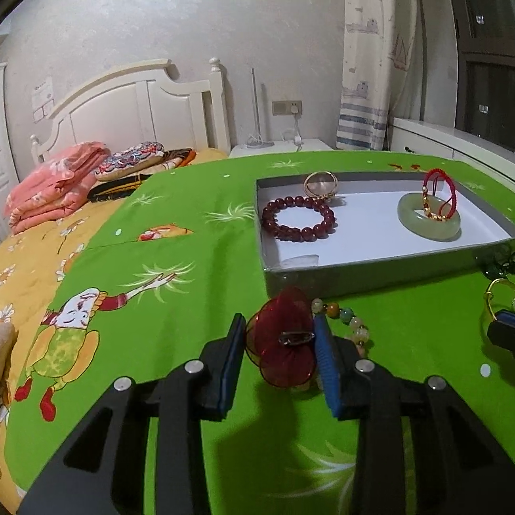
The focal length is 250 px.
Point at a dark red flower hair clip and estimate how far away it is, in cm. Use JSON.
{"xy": [279, 336], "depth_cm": 10.2}
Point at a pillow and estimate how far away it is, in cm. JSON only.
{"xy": [127, 161], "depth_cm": 87.3}
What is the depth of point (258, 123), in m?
1.256
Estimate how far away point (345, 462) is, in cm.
8.8
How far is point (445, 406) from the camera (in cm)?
5.3
